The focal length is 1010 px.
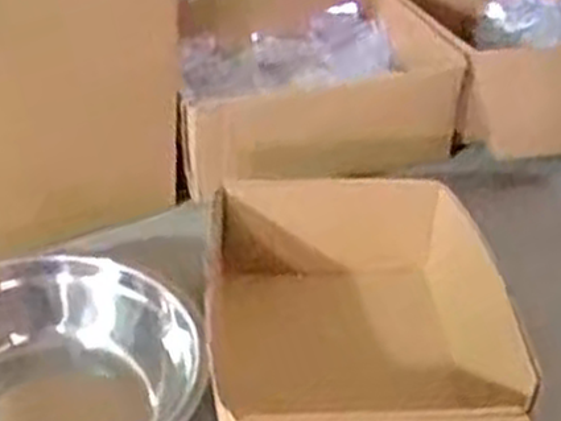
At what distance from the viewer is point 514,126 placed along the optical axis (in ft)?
4.266

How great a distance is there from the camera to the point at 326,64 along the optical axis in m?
1.221

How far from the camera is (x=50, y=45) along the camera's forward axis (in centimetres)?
90.2

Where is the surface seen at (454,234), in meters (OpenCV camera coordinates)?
(0.158, 0.021, 0.921)

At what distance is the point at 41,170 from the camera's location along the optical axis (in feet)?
3.113

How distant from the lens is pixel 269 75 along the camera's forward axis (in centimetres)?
121.6

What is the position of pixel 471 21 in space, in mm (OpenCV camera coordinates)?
(267, -264, 1407)

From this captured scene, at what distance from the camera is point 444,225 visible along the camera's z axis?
0.935 metres

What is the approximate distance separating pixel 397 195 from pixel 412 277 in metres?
0.084

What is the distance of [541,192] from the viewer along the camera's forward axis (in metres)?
1.056

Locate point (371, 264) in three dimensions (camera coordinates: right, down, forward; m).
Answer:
(0.091, 0.053, 1.014)

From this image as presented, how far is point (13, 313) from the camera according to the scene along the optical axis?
81.0 centimetres

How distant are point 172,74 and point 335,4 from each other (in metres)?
0.373

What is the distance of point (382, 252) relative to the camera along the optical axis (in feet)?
3.294
